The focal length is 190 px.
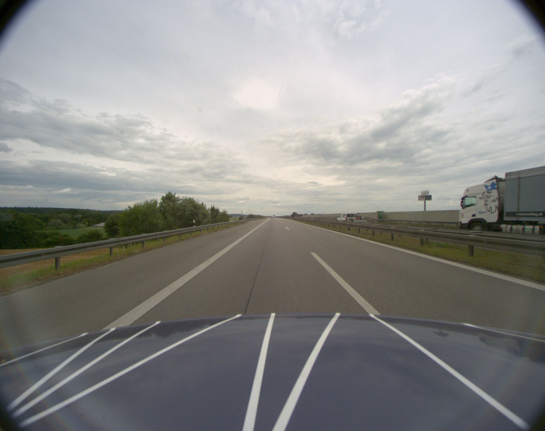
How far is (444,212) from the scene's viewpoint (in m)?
26.0

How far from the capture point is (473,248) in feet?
18.2

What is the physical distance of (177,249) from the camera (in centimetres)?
979

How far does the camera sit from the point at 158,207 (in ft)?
82.8

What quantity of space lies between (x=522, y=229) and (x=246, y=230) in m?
19.6

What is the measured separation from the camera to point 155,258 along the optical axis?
8005 millimetres

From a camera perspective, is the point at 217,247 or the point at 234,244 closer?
the point at 217,247

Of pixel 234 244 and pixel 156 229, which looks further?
pixel 156 229

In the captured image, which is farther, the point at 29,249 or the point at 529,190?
the point at 29,249

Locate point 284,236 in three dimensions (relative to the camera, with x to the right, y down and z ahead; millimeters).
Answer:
(834, 1399, 14111)

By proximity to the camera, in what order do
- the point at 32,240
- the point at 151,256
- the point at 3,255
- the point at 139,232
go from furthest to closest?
the point at 32,240 → the point at 3,255 → the point at 139,232 → the point at 151,256

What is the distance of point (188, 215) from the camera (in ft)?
76.4

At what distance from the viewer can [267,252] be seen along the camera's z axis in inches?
338

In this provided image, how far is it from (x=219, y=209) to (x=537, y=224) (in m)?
39.0

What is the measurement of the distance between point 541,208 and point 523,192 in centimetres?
118

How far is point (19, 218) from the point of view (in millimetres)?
61013

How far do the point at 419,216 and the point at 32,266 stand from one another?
1544 inches

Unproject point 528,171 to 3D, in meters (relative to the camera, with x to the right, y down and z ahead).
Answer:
(13.40, -2.44, 10.06)

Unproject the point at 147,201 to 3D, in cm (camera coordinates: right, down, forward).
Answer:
(-1649, -205, 2499)

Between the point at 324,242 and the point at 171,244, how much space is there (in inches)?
354

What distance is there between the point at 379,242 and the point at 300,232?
791 centimetres

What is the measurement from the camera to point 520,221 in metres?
10.8

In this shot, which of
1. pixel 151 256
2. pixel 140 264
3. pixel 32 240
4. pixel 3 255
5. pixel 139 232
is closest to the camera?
pixel 140 264
